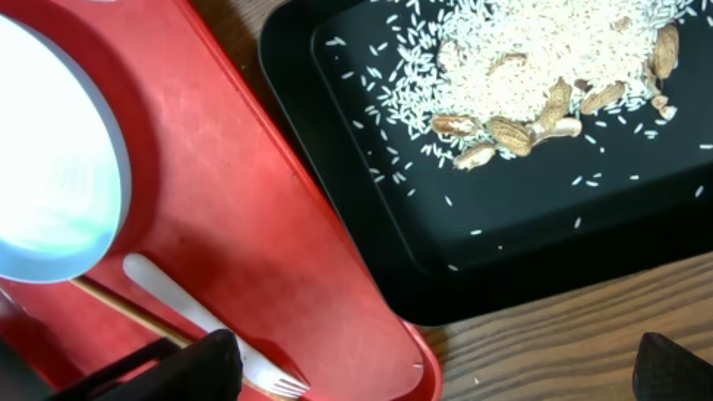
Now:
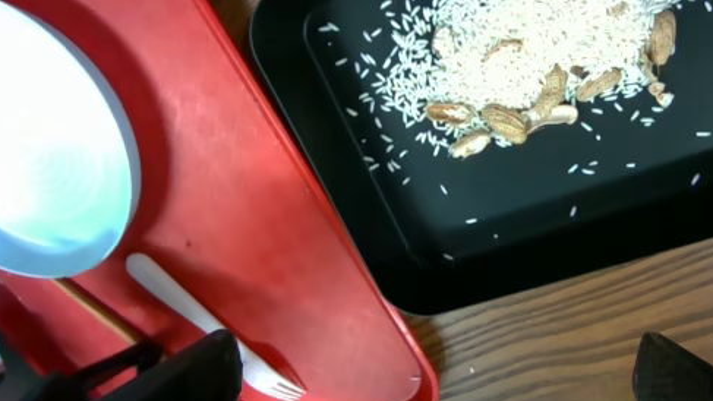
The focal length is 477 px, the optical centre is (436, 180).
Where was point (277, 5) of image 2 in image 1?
[285, 19]
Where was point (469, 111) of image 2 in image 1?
[474, 124]
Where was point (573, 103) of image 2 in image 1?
[577, 116]
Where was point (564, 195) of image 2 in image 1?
[569, 206]
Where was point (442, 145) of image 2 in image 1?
[447, 157]
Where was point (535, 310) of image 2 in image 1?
[539, 322]
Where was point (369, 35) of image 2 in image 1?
[375, 49]
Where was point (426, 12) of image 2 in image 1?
[432, 26]
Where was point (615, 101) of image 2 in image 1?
[619, 114]
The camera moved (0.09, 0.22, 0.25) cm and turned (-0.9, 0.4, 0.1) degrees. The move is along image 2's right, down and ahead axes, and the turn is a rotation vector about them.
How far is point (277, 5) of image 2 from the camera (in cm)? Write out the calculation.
Match in image 1: (285, 19)
Lens distortion: small
Without the rotation = (285, 19) rotated by (0.9, -0.4, -0.1) degrees = (280, 11)
Shift in y = 11 - 5 = 6 px, too small to triangulate
Depth ≈ 22.7 cm
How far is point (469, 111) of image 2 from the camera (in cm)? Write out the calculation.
Match in image 1: (474, 124)
Lens distortion: small
Without the rotation = (474, 124) rotated by (0.9, -0.4, -0.1) degrees = (471, 116)
Shift in y = 116 - 111 = 5 px, too small to triangulate
Depth ≈ 25.7 cm
